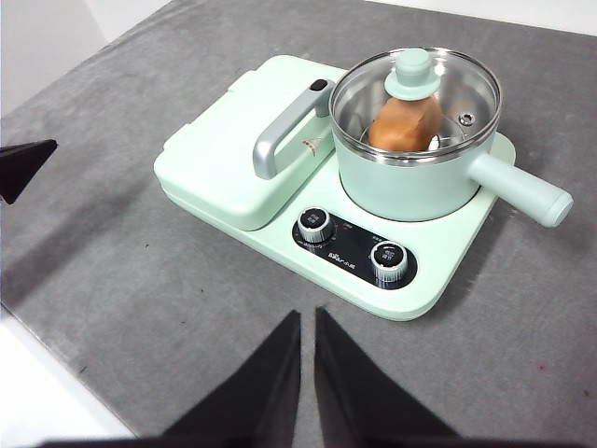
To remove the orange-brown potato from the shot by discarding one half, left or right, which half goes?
right
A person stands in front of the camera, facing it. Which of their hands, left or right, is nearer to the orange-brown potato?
left
